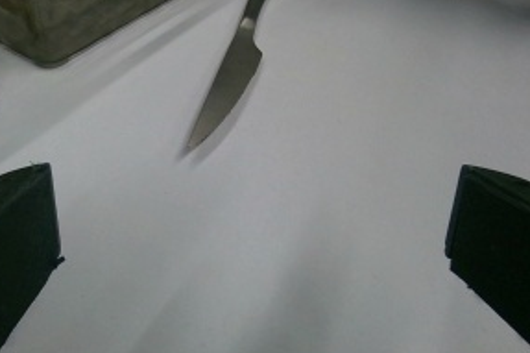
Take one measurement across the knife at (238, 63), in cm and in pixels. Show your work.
Real size ≈ 2.1 cm
Opposite edges: (224, 57), (256, 71)
Size in the image = sqrt((256 - 224)^2 + (71 - 57)^2) = 35 px
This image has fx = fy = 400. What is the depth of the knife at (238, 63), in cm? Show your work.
Depth = focal length * real size / size in the image = 400 * 2.1 / 35 = 24.0 cm
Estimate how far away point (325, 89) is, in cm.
24.0
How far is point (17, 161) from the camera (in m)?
0.175
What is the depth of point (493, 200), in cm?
7.7
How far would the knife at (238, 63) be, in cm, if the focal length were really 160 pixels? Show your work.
Depth = focal length * real size / size in the image = 160 * 2.1 / 35 = 9.6 cm
